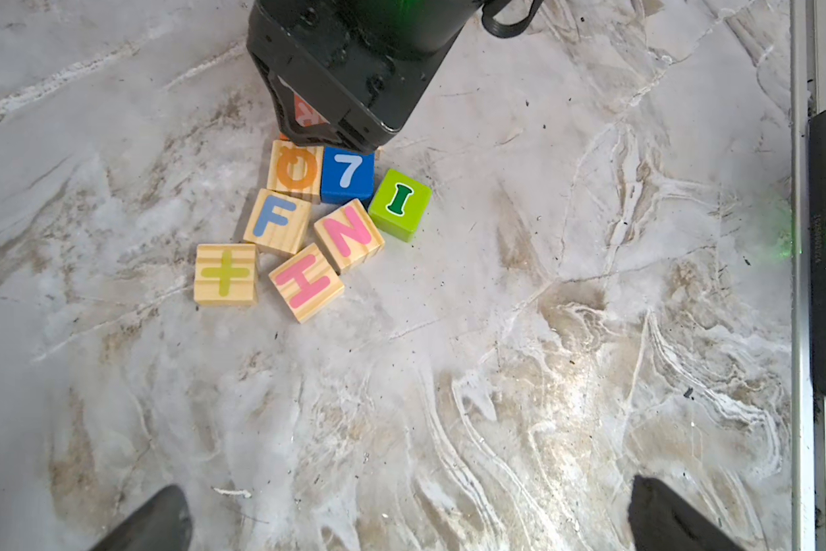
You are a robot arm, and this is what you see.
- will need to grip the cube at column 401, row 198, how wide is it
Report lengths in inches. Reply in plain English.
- Something like 1 inch.
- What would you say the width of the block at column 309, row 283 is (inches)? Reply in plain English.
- 1 inch wide.
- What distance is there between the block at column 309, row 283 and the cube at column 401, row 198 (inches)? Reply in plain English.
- roughly 3 inches
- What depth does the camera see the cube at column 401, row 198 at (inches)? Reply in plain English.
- 10 inches or so.
